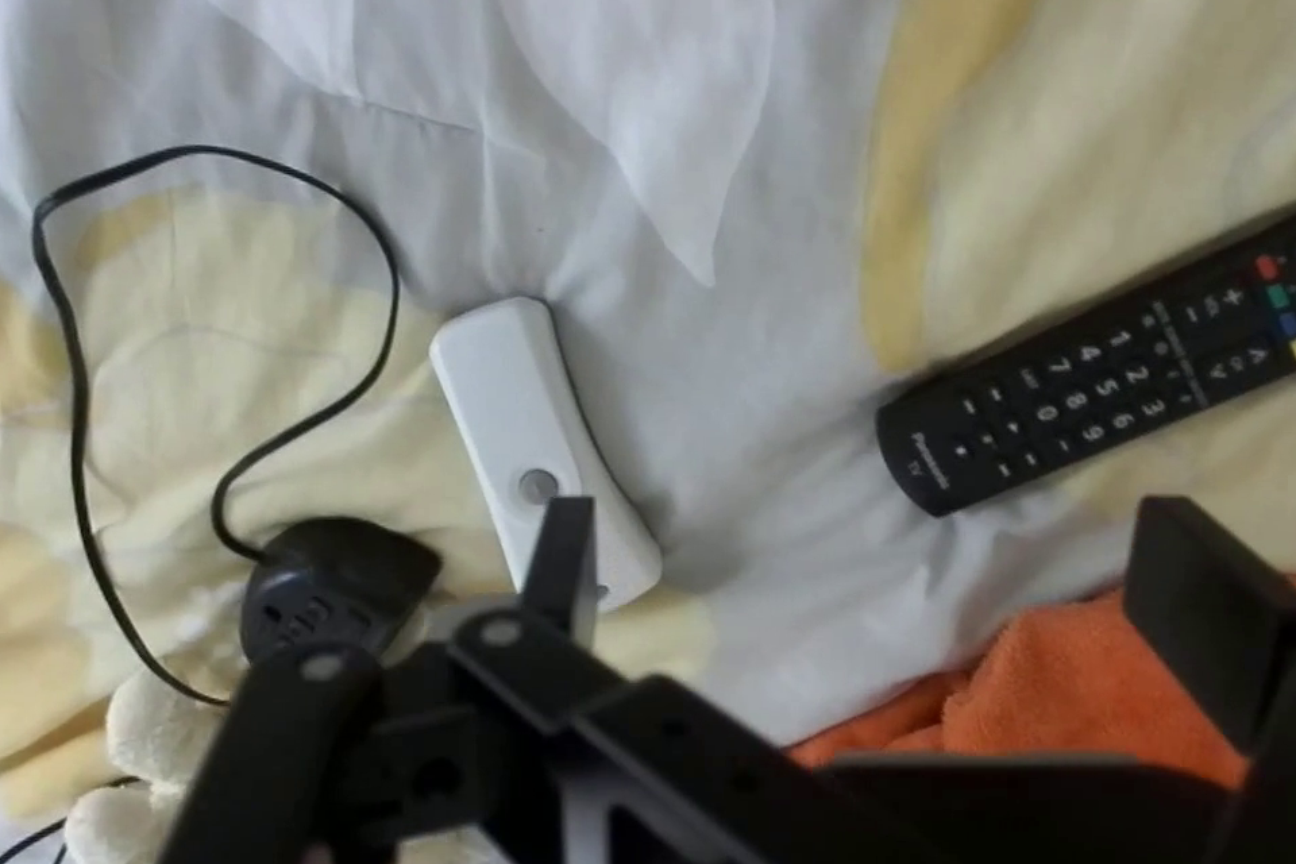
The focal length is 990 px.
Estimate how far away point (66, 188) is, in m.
0.382
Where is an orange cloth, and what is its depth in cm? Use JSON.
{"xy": [1072, 689], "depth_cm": 35.7}
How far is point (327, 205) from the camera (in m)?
0.375
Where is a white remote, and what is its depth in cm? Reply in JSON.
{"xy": [496, 344], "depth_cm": 37.3}
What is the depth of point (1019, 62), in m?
0.309
